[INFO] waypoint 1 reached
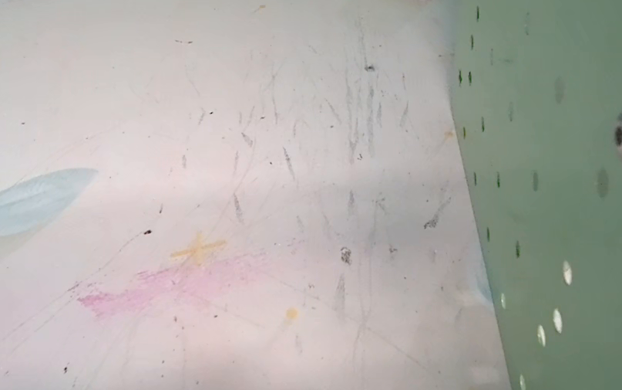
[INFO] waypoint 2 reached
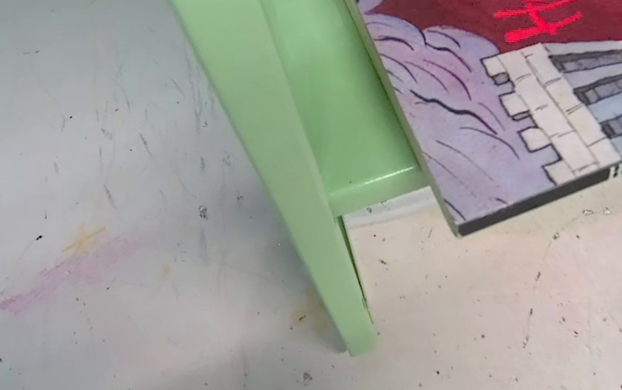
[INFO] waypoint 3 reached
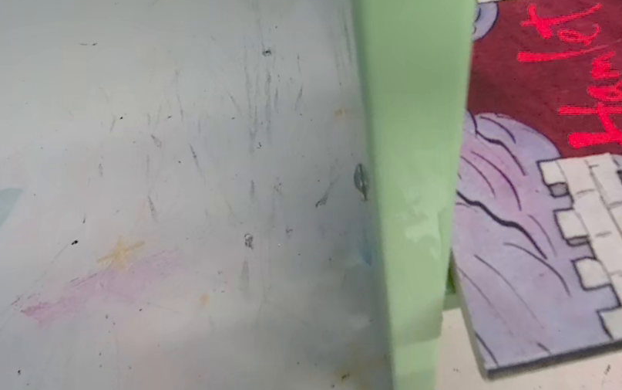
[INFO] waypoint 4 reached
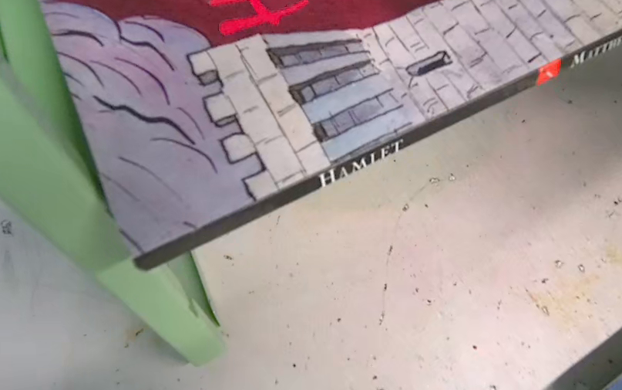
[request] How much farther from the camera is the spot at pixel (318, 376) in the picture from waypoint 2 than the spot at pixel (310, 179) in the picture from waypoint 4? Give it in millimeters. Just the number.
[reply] 128
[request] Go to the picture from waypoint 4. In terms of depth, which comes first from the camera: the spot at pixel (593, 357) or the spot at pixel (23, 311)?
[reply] spot at pixel (593, 357)
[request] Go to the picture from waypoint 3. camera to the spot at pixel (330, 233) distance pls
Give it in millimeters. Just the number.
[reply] 271
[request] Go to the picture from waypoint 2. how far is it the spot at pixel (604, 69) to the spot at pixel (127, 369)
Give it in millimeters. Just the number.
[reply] 236
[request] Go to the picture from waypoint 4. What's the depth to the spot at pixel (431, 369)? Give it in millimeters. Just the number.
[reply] 217
